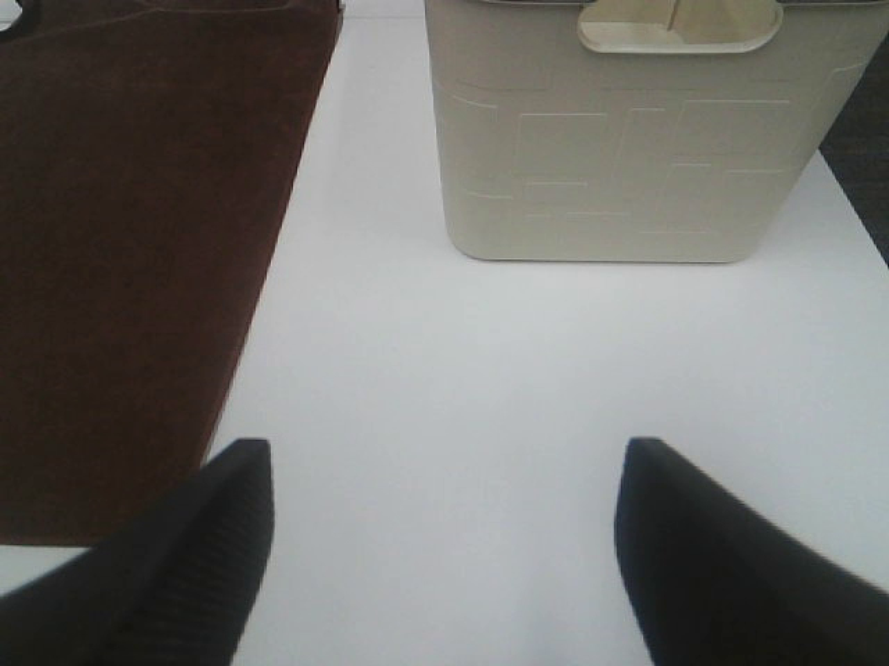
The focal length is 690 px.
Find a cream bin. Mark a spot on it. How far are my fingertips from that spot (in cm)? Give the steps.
Where the fingertips would meet: pixel (445, 489), depth ~ 12.0 cm
Cream bin: pixel (625, 138), depth ~ 37.4 cm
Ahead = object depth - fingertip depth = 37.4 - 12.0 = 25.4 cm
Right of the fingertips ~ 9.7 cm
Down from the fingertips ~ -12.3 cm
Total distance = sqrt(ahead**2 + right**2 + down**2) = sqrt(25.4**2 + 9.7**2 + (-12.3)**2) = 29.8 cm
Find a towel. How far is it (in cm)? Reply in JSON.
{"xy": [140, 251], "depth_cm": 47.6}
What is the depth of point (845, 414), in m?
0.401
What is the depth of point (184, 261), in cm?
47.1
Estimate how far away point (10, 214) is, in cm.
49.7
